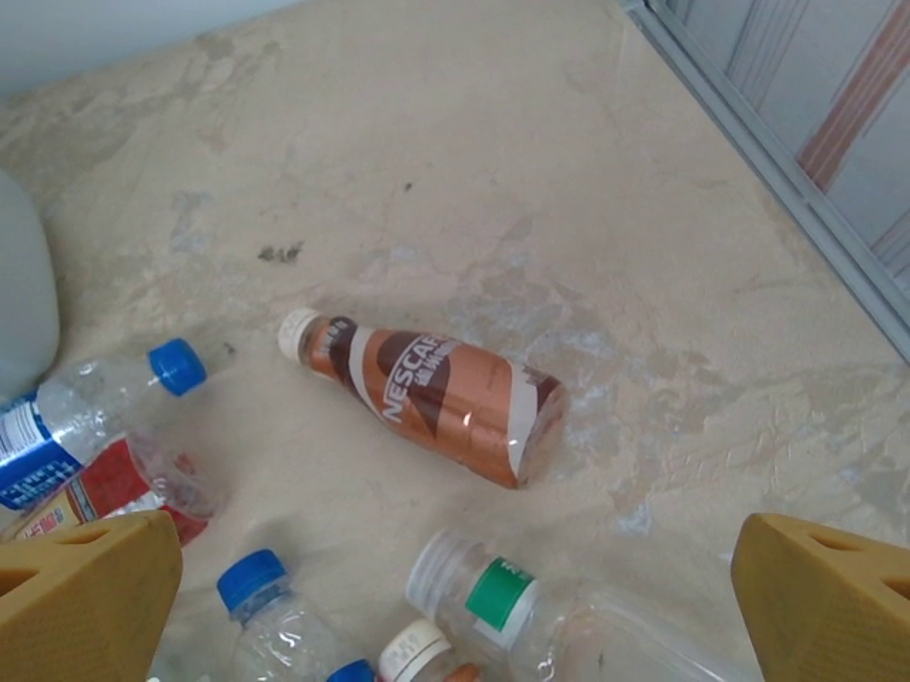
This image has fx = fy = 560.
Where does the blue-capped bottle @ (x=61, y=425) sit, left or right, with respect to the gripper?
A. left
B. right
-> A.
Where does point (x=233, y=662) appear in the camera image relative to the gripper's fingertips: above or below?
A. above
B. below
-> B.
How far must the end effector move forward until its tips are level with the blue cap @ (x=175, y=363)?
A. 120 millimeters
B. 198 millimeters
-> B.
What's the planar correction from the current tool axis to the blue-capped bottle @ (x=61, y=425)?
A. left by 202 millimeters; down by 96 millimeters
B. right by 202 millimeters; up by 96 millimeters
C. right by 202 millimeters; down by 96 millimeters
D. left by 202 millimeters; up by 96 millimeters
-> A.
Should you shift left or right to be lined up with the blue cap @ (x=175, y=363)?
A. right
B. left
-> B.
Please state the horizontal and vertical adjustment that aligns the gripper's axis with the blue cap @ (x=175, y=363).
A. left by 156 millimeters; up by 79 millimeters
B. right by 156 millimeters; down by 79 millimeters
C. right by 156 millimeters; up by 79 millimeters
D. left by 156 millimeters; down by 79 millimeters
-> D.
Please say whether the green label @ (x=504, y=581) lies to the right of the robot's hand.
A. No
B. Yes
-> B.
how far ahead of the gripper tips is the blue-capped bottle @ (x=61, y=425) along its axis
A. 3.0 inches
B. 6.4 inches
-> B.
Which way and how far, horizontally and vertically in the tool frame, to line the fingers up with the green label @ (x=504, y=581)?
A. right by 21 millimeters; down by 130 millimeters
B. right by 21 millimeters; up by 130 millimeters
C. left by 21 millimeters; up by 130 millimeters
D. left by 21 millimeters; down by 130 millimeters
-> A.
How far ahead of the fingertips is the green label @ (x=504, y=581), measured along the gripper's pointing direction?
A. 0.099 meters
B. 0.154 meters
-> A.
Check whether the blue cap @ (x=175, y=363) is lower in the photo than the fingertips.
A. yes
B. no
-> B.
